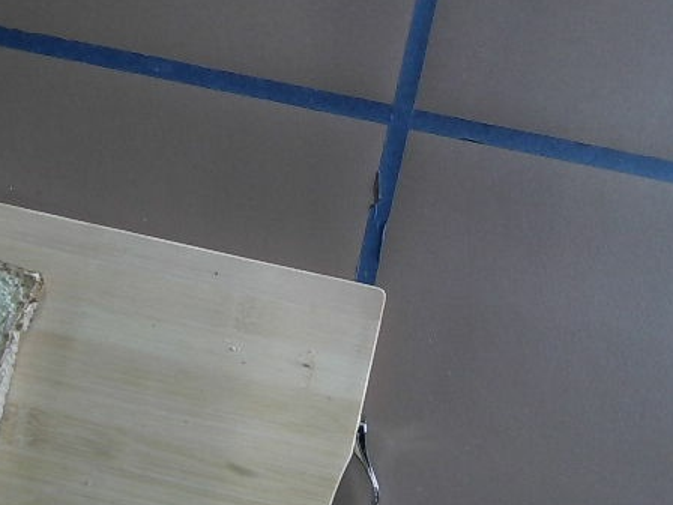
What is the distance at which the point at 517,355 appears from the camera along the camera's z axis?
34.9 cm

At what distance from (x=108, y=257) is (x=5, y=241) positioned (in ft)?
0.17

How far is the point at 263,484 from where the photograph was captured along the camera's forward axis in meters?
0.33

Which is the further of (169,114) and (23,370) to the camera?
(169,114)

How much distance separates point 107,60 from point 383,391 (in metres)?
0.22

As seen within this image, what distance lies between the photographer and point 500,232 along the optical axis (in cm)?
35.2

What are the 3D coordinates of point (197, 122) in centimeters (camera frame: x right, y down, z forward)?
(-7.0, -6.5, 34.9)

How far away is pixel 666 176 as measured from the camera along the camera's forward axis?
0.36 m

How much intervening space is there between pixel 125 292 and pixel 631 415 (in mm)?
255

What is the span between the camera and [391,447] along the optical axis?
1.122ft

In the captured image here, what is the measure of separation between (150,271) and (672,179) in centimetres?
26.0

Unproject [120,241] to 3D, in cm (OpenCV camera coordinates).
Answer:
(-10.5, -0.6, 33.1)

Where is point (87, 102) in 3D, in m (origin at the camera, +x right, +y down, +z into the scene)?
(-0.125, -0.075, 0.347)

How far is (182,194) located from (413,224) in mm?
116

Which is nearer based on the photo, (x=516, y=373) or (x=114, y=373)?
(x=114, y=373)

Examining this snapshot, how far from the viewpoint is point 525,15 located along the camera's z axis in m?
0.36

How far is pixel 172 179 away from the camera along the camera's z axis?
0.35 metres

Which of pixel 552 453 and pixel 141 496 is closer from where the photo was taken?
pixel 141 496

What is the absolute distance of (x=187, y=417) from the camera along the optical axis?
327mm

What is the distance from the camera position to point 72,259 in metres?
0.33

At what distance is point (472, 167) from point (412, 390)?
4.50 inches
